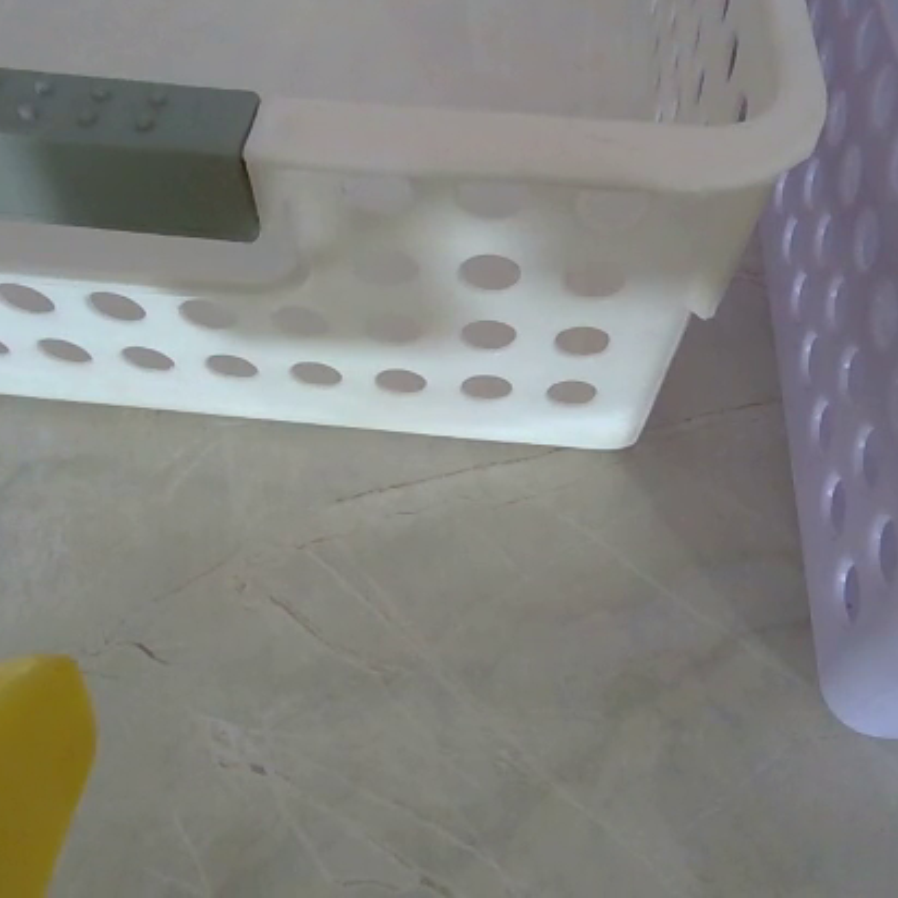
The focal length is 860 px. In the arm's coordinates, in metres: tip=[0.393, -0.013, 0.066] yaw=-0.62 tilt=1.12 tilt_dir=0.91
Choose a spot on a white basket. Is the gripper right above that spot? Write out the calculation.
White basket: pixel (482, 260)
Where the gripper would land: (495, 800)
Gap right in the picture ≈ -0.004 m
Gap up in the picture ≈ 0.052 m
Picture right, in the arm's axes = (cos(yaw), sin(yaw)) = (cos(-0.62), sin(-0.62)) = (0.814, -0.581)
Picture up, in the arm's axes = (-sin(yaw), cos(yaw)) = (0.581, 0.814)
Move = gap right * picture right + gap up * picture up = -0.004 * (0.814, -0.581) + 0.052 * (0.581, 0.814) = (0.027, 0.045) m
Goal = tip + move = (0.393, -0.013) + (0.027, 0.045) = (0.420, 0.032) m
Length of the move = sqrt(0.027^2 + 0.045^2) = 0.052 m
Lined up (within 0.02 m)? 0.052 >= 0.02, so no
